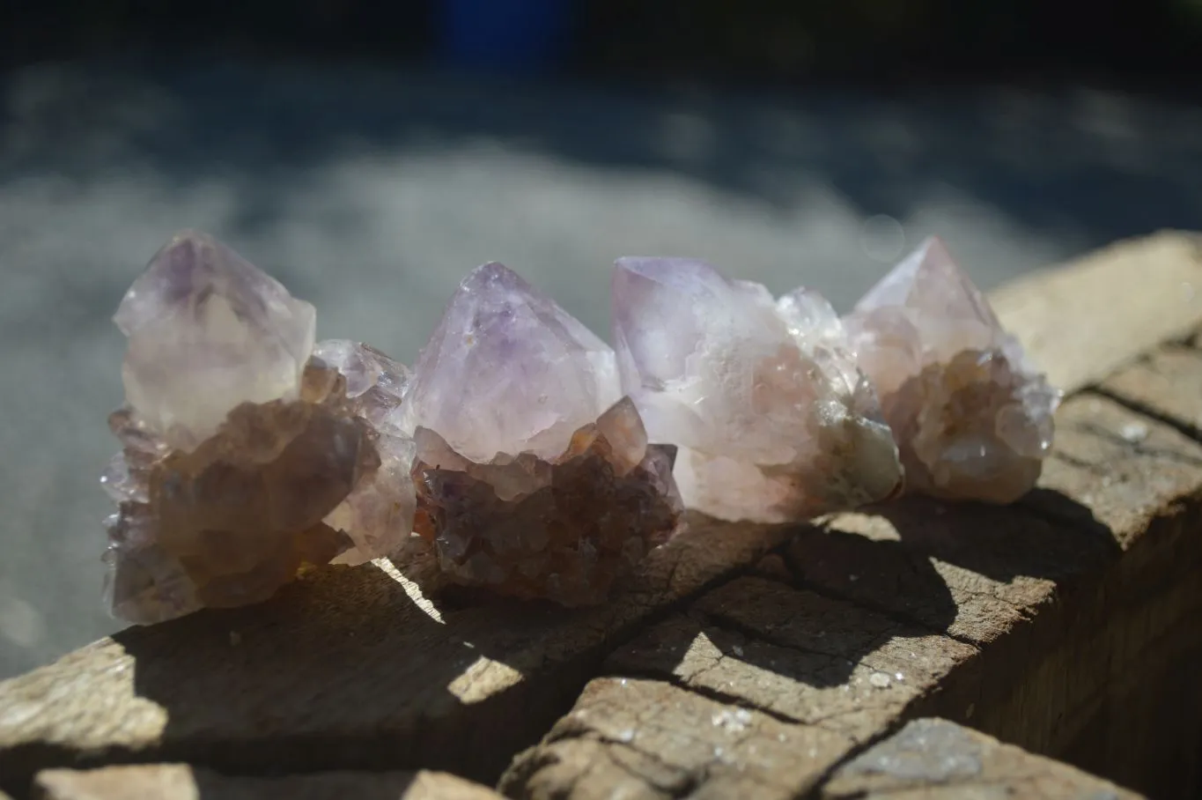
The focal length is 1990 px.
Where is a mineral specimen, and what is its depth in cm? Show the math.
Pixel: (243, 441)
Edges: (224, 247), (250, 601)
Size in pixels = √((250 - 224)² + (601 - 247)²) = 355 px
Physical size ≈ 4.9 cm
Depth = focal length · physical size / size in pixels = 1990 · 4.9 / 355 = 27.5 cm
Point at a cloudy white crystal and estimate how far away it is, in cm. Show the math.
Pixel: (532, 448)
Edges: (464, 280), (592, 603)
Size in pixels = √((592 - 464)² + (603 - 280)²) = 347 px
Physical size ≈ 5.0 cm
Depth = focal length · physical size / size in pixels = 1990 · 5.0 / 347 = 28.7 cm
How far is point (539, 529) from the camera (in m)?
0.286
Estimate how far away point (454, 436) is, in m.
0.287
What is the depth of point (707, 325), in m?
0.305
